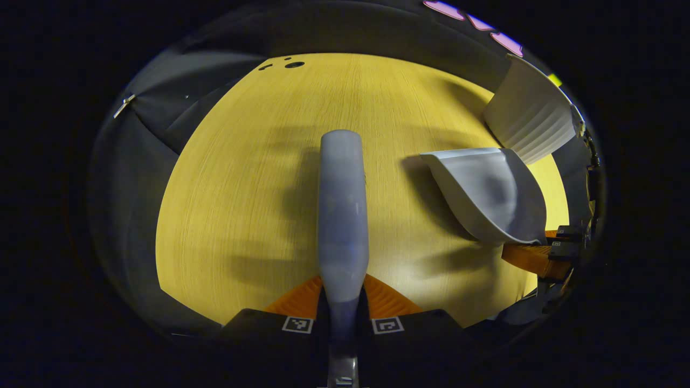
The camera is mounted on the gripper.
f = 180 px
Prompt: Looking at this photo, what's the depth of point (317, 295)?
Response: Approx. 9.8 cm

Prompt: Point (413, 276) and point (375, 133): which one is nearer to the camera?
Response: Point (413, 276)

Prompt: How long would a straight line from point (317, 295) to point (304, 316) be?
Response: Approx. 2.7 cm

